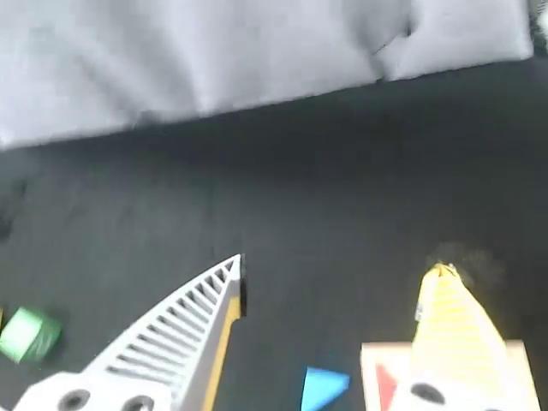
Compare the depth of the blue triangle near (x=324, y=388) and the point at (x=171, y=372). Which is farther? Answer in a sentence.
It's the blue triangle near (x=324, y=388).
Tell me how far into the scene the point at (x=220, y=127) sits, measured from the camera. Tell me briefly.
Roughly 43.6cm.
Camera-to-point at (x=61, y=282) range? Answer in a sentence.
I'd say 39.6cm.
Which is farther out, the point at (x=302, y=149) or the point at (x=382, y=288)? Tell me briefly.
The point at (x=302, y=149), by depth.
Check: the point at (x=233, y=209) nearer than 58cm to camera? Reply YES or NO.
YES
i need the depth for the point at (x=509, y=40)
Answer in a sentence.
It's 38.7cm away.
